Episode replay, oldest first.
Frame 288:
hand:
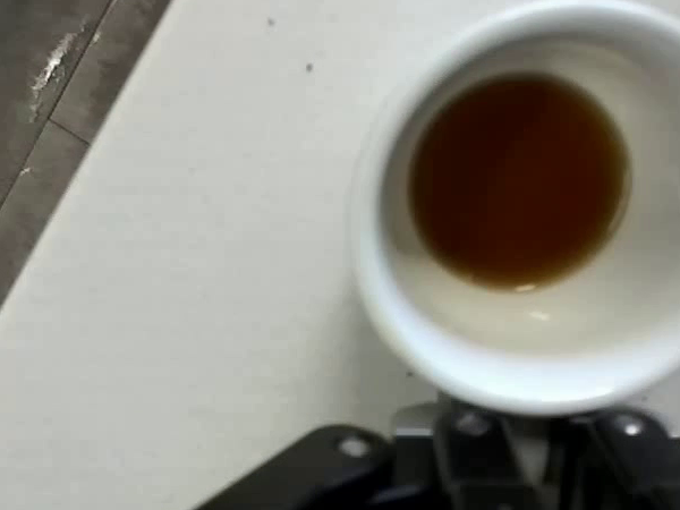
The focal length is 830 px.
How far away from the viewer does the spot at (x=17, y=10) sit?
From the lens, the spot at (x=17, y=10) is about 991 mm away.
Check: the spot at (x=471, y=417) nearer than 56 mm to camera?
No.
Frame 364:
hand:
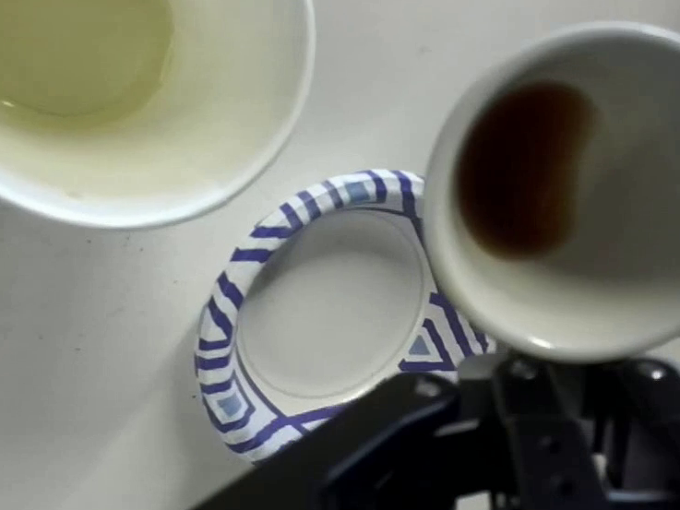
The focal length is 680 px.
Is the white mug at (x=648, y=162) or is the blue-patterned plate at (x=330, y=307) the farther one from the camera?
Of the white mug at (x=648, y=162) and the blue-patterned plate at (x=330, y=307), the one farther from the camera is the blue-patterned plate.
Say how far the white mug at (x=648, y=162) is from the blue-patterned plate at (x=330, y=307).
The straight-line distance between the white mug at (x=648, y=162) and the blue-patterned plate at (x=330, y=307) is 209 mm.
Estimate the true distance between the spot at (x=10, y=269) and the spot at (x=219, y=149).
In the real scene, the spot at (x=10, y=269) and the spot at (x=219, y=149) are separated by 121 mm, point to point.
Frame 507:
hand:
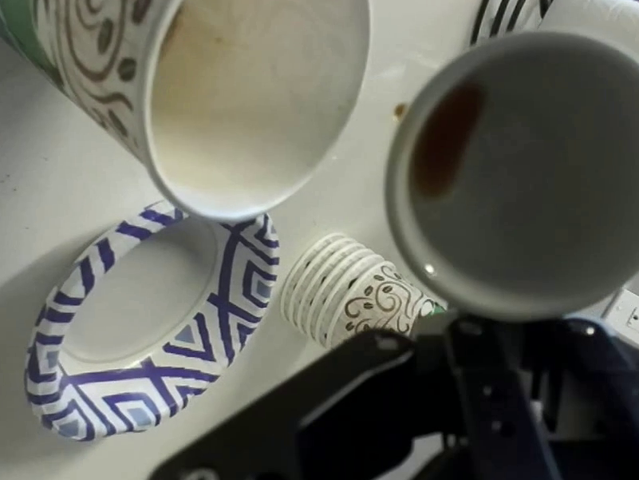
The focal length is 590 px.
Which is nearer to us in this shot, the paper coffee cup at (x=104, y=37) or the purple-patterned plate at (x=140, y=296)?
In the depth comparison of the paper coffee cup at (x=104, y=37) and the purple-patterned plate at (x=140, y=296), the closer one is the paper coffee cup.
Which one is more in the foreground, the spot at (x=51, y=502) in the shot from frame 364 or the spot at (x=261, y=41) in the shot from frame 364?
Between the spot at (x=51, y=502) in the shot from frame 364 and the spot at (x=261, y=41) in the shot from frame 364, the one that comes first in depth is the spot at (x=261, y=41) in the shot from frame 364.
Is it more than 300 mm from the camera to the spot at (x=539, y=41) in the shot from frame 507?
No.
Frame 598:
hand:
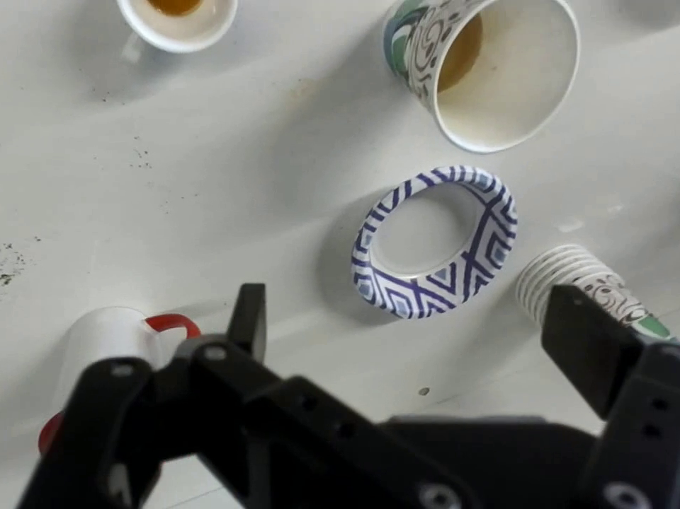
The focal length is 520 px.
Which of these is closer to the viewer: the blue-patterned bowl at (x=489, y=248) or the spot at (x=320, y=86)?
Of the blue-patterned bowl at (x=489, y=248) and the spot at (x=320, y=86), the shallower in depth is the spot at (x=320, y=86).
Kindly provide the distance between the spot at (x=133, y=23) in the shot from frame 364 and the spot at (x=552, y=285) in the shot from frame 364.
Between the spot at (x=133, y=23) in the shot from frame 364 and the spot at (x=552, y=285) in the shot from frame 364, the distance is 173 mm.
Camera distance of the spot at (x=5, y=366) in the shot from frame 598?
In camera coordinates, the spot at (x=5, y=366) in the shot from frame 598 has a depth of 421 mm.
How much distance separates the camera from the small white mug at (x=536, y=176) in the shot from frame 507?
The small white mug at (x=536, y=176) in the shot from frame 507 lies at roughly 143 mm from the camera.
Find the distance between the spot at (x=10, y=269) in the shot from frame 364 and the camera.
The range from the camera to the spot at (x=10, y=269) in the shot from frame 364 is 265 mm.
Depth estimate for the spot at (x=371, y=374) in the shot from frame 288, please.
Looking through the camera, the spot at (x=371, y=374) in the shot from frame 288 is about 180 mm away.
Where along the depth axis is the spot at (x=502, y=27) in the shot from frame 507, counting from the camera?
The depth at the spot at (x=502, y=27) in the shot from frame 507 is 521 mm.
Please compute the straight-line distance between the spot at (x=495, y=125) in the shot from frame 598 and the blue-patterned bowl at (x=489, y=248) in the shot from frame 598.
From the spot at (x=495, y=125) in the shot from frame 598 to the blue-patterned bowl at (x=489, y=248) in the shot from frame 598 it is 173 mm.
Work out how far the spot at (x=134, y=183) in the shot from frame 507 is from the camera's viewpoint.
The camera sees the spot at (x=134, y=183) in the shot from frame 507 at a depth of 300 mm.
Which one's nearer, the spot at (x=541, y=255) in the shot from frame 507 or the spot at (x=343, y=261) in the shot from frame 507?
Looking at the spot at (x=541, y=255) in the shot from frame 507 and the spot at (x=343, y=261) in the shot from frame 507, the camera sits closer to the spot at (x=541, y=255) in the shot from frame 507.
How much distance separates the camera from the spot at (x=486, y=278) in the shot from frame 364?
The spot at (x=486, y=278) in the shot from frame 364 is at a depth of 145 mm.
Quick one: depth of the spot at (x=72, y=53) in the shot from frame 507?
The distance between the lens and the spot at (x=72, y=53) in the shot from frame 507 is 160 mm.
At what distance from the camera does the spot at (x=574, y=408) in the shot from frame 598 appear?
The spot at (x=574, y=408) in the shot from frame 598 lies at roughly 601 mm from the camera.
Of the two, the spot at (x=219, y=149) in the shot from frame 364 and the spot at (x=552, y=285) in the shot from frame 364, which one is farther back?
Between the spot at (x=552, y=285) in the shot from frame 364 and the spot at (x=219, y=149) in the shot from frame 364, the one that lies farther from the camera is the spot at (x=219, y=149) in the shot from frame 364.
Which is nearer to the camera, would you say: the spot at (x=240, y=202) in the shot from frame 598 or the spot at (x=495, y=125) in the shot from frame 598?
Of the spot at (x=240, y=202) in the shot from frame 598 and the spot at (x=495, y=125) in the shot from frame 598, nearest the camera position is the spot at (x=495, y=125) in the shot from frame 598.
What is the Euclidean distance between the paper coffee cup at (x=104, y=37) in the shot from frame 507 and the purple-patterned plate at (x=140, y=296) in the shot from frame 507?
Taking depth into account, the paper coffee cup at (x=104, y=37) in the shot from frame 507 and the purple-patterned plate at (x=140, y=296) in the shot from frame 507 are 213 mm apart.
